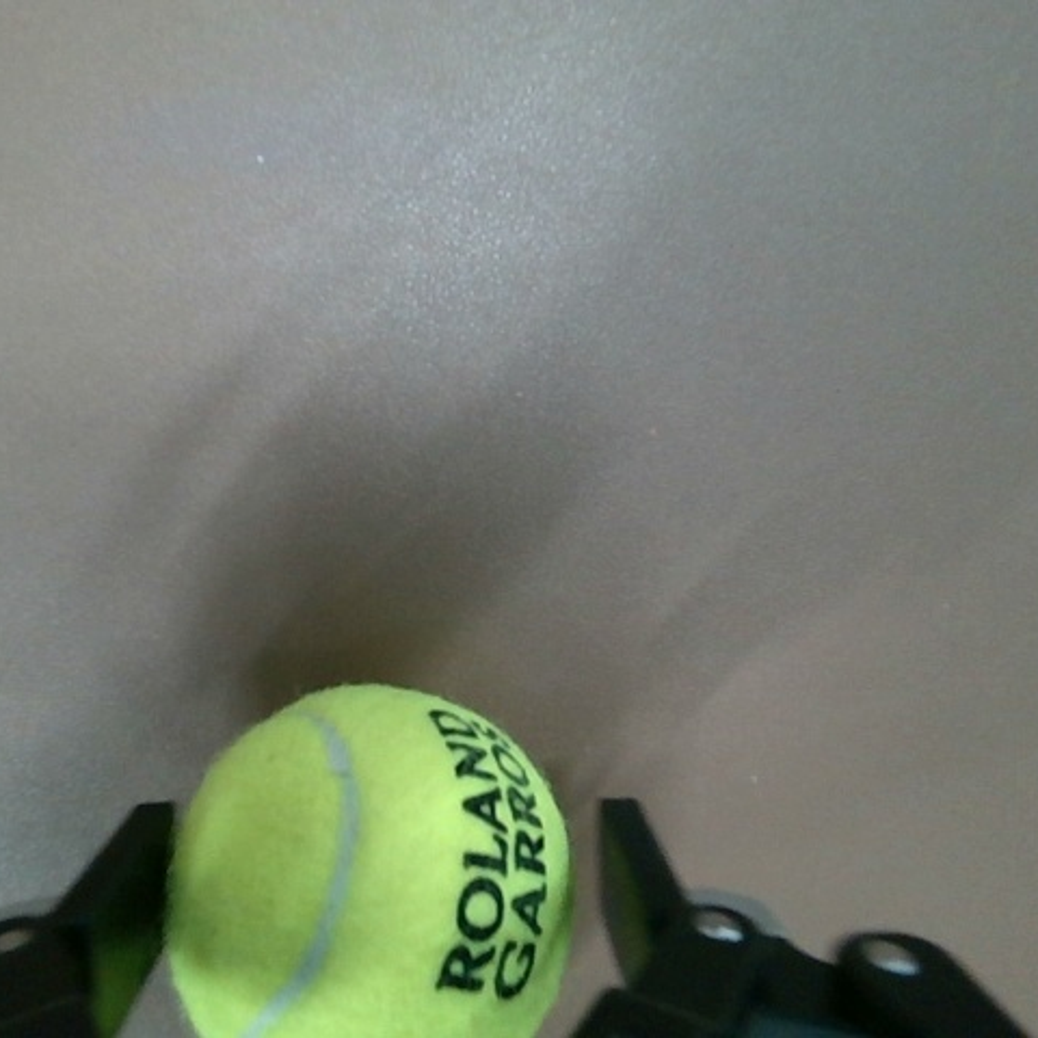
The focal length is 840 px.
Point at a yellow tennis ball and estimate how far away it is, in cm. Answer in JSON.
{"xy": [368, 874], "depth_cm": 11.3}
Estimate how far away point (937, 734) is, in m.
0.19
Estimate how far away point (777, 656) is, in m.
0.18
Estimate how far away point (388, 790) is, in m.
0.12
